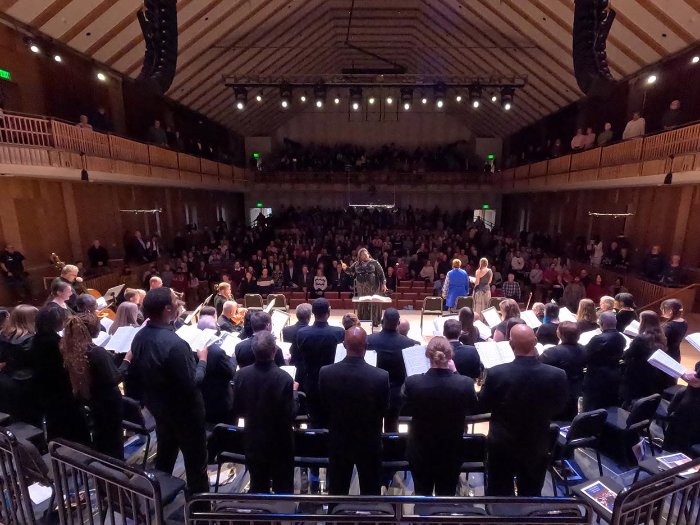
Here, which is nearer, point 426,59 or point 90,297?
point 90,297

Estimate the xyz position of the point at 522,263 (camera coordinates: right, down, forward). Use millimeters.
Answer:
(4846, -4, 10853)

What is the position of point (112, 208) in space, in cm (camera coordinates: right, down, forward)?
(-733, -178, 1349)

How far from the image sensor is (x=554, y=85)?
14291 mm

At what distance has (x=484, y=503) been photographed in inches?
83.6

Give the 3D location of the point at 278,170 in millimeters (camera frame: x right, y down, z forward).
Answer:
(-3247, -4420, 19467)

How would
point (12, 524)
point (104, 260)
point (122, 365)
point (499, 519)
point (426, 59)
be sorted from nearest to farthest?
point (499, 519)
point (12, 524)
point (122, 365)
point (104, 260)
point (426, 59)

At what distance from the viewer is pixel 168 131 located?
16.0 m

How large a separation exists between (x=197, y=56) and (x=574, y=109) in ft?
45.9

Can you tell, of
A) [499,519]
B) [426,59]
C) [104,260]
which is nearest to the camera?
[499,519]

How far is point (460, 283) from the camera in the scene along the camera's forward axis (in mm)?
7557

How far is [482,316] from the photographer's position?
6246 millimetres

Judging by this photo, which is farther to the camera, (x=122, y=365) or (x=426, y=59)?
(x=426, y=59)

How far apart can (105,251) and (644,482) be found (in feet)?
39.9

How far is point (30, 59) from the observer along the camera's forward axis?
10337mm

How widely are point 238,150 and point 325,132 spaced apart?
5.08 metres

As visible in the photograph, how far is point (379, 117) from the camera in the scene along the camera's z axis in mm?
22459

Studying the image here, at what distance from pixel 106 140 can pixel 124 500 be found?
9.50 meters

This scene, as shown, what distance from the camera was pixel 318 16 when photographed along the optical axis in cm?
1403

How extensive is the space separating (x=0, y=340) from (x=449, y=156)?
19551mm

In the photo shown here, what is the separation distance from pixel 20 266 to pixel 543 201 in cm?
1839

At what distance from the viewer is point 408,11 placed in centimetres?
1373

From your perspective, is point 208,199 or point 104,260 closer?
point 104,260
